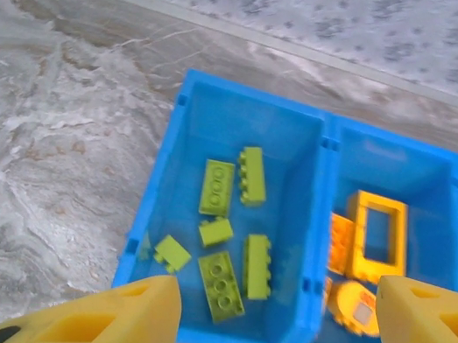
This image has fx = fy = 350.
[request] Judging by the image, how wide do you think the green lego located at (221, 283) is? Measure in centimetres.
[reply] About 3.1 cm.
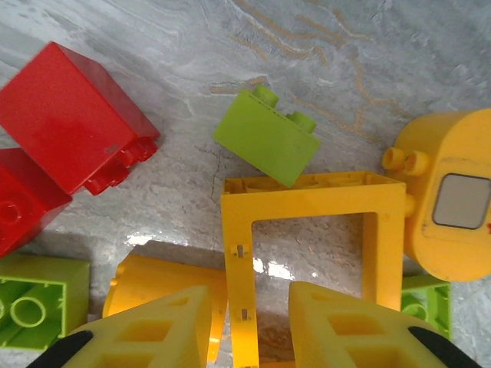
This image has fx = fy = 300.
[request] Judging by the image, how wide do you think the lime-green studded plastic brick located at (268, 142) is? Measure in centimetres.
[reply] About 1.9 cm.
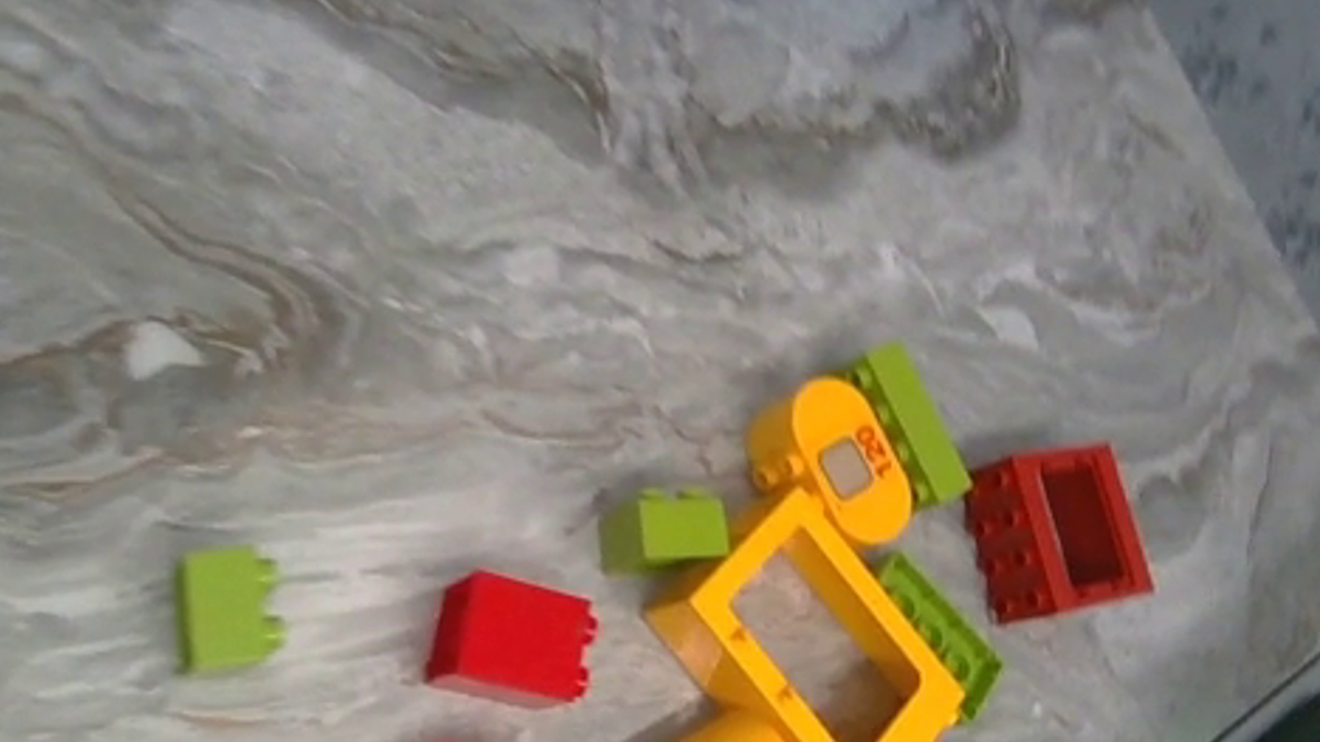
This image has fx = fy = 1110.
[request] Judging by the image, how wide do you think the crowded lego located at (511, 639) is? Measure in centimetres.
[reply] About 4.6 cm.
